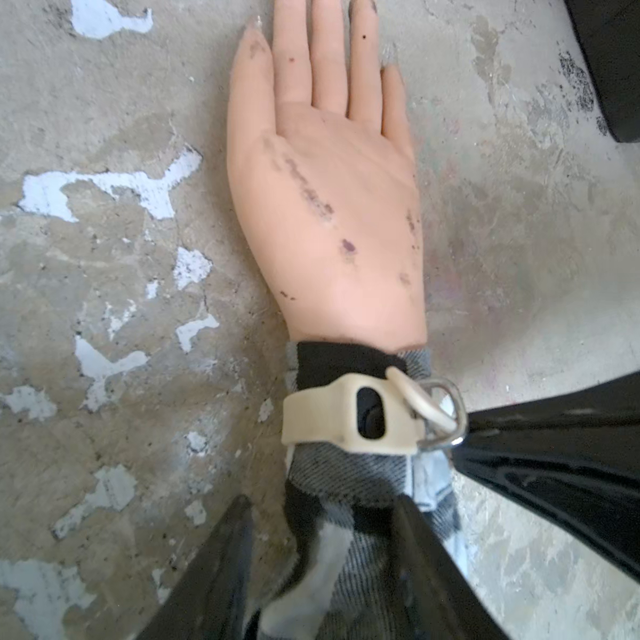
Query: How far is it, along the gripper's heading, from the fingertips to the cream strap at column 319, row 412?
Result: Around 20mm
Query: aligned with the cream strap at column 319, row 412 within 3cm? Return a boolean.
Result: True
